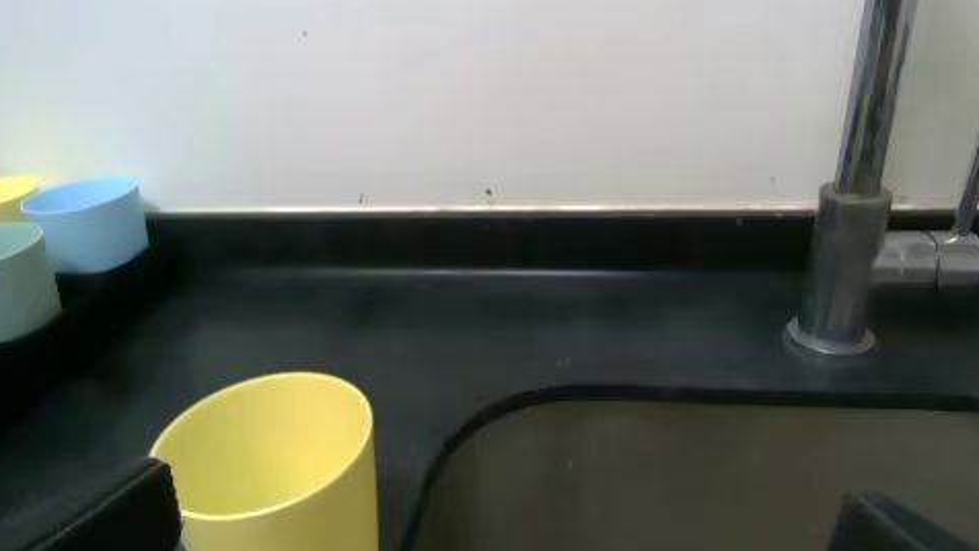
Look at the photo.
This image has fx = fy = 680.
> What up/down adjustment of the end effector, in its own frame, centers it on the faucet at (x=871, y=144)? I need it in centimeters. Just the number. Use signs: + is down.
+2.7
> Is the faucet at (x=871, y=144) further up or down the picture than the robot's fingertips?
Up.
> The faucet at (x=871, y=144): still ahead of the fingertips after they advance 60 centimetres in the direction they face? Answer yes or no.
No.
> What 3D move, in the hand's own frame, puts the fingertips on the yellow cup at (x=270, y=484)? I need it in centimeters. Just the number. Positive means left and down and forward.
+9.5, +12.4, +12.5
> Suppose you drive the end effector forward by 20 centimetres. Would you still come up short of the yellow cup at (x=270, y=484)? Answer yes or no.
No.
